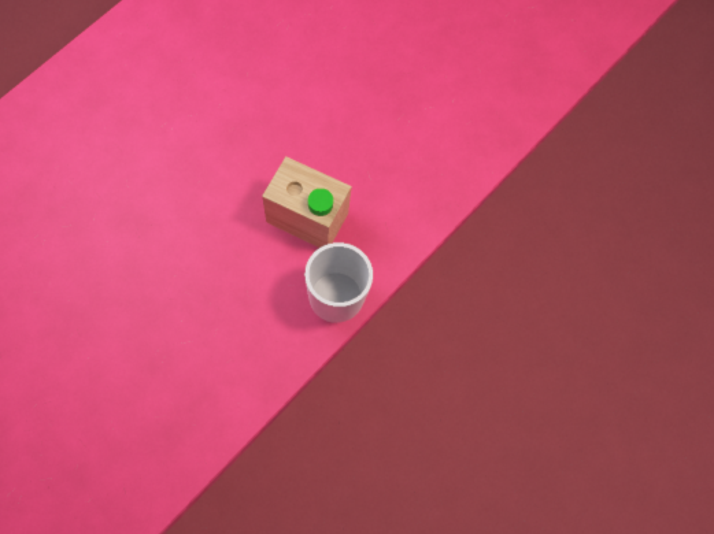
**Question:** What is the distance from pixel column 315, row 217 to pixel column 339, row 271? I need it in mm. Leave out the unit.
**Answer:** 92

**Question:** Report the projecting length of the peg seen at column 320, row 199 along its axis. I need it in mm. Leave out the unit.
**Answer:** 15

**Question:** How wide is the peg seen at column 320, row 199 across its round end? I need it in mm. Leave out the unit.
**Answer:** 33

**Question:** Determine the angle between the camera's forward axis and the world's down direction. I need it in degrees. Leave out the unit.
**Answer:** 22

